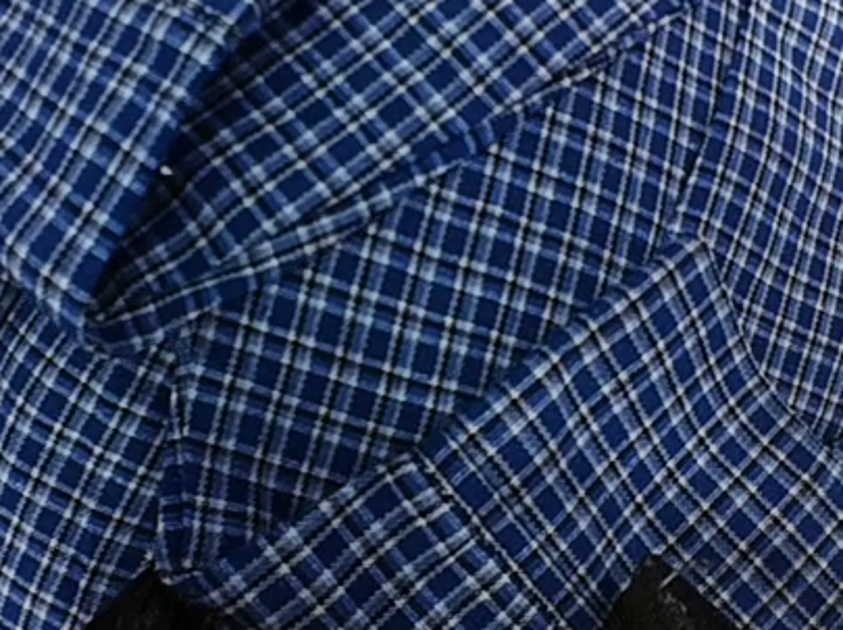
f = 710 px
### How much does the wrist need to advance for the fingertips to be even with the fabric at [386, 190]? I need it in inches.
1.3 inches

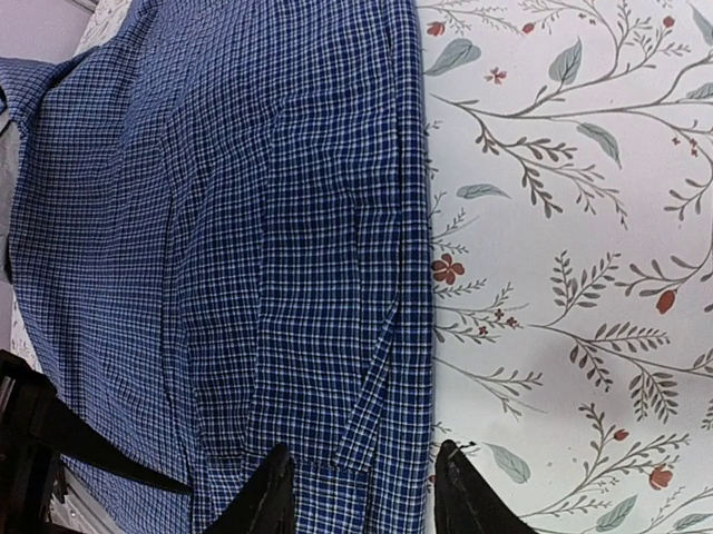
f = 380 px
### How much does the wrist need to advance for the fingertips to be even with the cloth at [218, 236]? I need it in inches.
5.6 inches

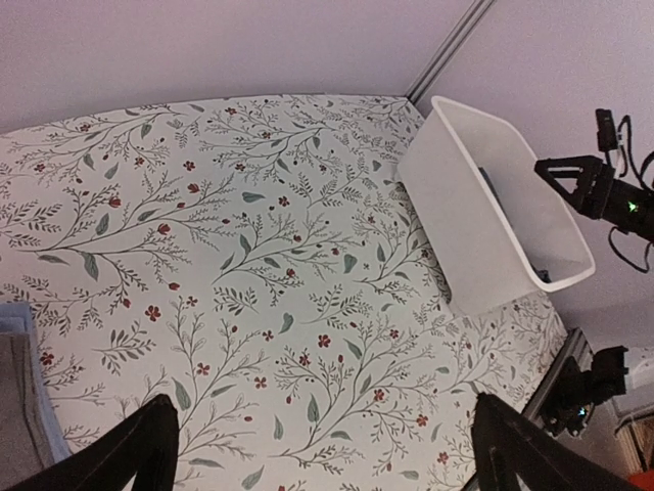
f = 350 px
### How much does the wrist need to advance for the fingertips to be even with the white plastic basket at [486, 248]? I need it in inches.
12.7 inches

